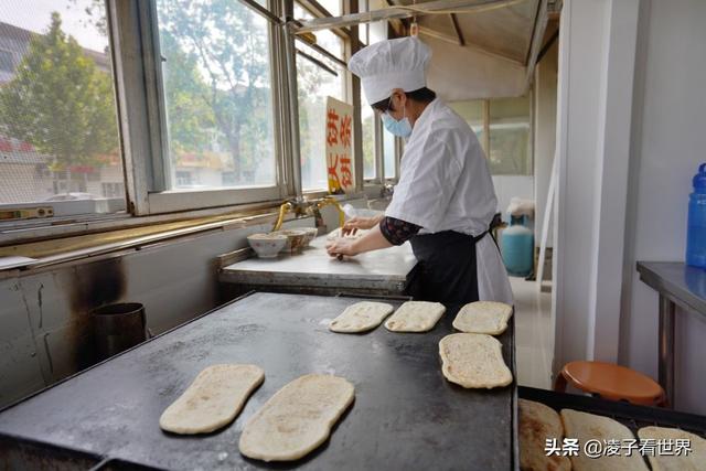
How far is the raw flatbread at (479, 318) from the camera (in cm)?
126.7
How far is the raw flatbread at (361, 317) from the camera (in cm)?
128.0
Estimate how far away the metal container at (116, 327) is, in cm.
119.6
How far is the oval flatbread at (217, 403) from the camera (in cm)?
82.5
